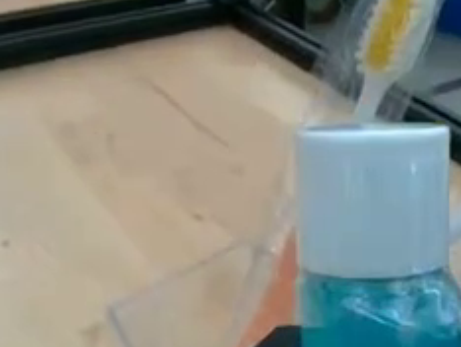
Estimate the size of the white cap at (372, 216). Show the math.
Real size ≈ 2.1 cm
Opposite edges: (372, 125), (372, 277)
Apparent size = 277 - 125 = 152 px
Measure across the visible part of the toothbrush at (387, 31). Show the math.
Real size ≈ 1.4 cm
Opposite edges: (367, 22), (421, 46)
Apparent size = √((421 - 367)² + (46 - 22)²) = 59 px
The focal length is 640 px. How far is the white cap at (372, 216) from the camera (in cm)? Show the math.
Distance from the camera = focal length × real size / apparent size = 640 × 2.1 / 152 = 8.8 cm
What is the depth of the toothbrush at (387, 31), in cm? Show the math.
Distance from the camera = focal length × real size / apparent size = 640 × 1.4 / 59 = 15.2 cm
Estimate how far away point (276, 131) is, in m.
0.439
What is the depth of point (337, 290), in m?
0.089
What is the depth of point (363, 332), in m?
0.087
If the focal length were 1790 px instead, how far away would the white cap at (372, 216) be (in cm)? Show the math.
Distance from the camera = focal length × real size / apparent size = 1790 × 2.1 / 152 = 24.7 cm
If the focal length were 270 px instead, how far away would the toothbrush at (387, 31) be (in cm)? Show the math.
Distance from the camera = focal length × real size / apparent size = 270 × 1.4 / 59 = 6.4 cm
